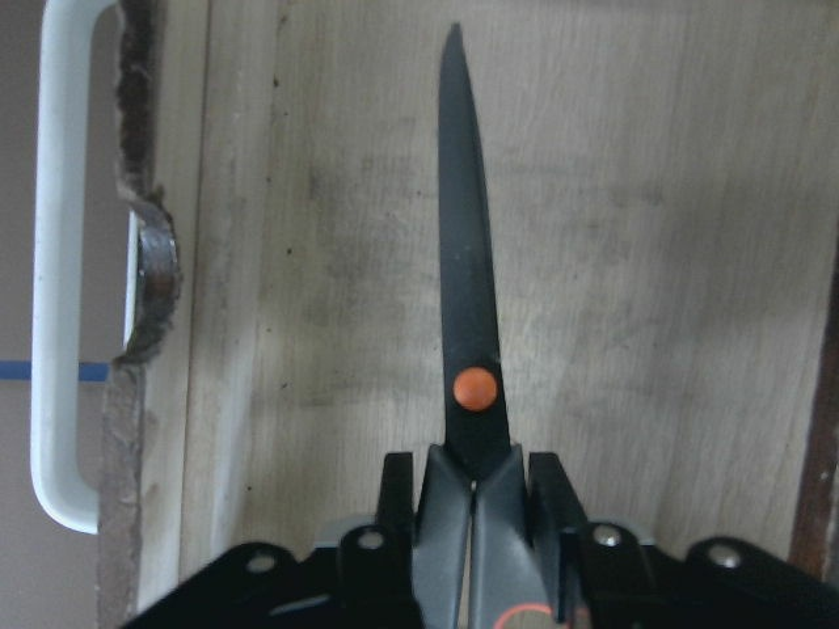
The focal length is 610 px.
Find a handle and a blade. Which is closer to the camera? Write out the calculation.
Handle: pixel (62, 492), depth ≈ 17.9 cm
Blade: pixel (476, 435), depth ≈ 13.8 cm
Depths: 13.8 < 17.9
Answer: blade
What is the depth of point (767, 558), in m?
0.106
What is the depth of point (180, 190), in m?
0.151
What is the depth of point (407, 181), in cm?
20.1
